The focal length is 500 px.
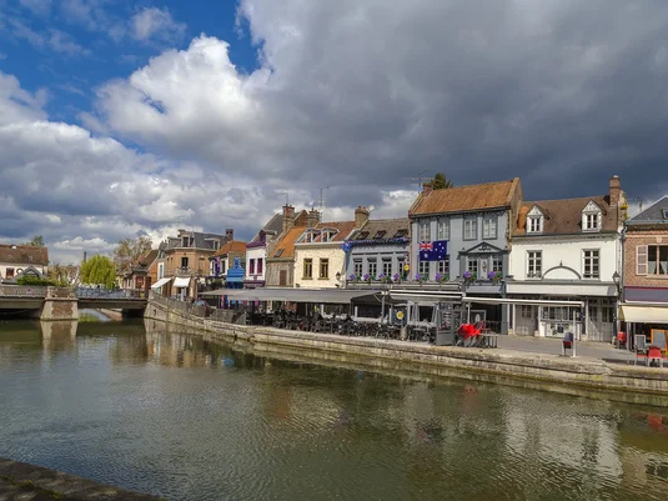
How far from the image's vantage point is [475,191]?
29817 millimetres

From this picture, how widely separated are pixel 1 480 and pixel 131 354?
19.4m

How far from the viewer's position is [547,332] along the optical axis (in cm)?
2523

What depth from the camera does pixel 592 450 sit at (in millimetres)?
11004

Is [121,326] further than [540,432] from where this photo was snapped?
Yes

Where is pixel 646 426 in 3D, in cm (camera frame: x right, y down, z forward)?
(814, 459, 1290)

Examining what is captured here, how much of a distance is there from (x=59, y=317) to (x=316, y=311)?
70.9ft

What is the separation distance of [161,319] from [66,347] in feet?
56.6

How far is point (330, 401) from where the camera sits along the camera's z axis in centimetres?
1501

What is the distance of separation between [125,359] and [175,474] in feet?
49.6

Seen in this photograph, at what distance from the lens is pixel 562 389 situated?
1671cm

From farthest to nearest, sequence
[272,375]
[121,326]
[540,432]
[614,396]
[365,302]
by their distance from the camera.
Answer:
[121,326] > [365,302] > [272,375] > [614,396] > [540,432]

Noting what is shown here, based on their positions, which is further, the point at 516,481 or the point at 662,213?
the point at 662,213

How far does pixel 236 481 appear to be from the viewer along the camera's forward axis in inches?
352

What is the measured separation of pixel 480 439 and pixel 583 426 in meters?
3.23

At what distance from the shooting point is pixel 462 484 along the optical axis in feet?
29.8

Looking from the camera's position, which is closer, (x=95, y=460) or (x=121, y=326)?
(x=95, y=460)

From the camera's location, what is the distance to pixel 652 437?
12.0 meters

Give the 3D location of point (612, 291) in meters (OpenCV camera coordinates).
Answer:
(13.07, 1.94, 23.26)

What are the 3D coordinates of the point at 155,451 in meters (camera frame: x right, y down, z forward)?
(-3.70, 4.17, 10.35)

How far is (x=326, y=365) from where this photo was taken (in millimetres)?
21503

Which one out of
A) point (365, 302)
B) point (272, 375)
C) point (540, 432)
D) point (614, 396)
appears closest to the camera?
point (540, 432)

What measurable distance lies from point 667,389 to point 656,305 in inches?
278
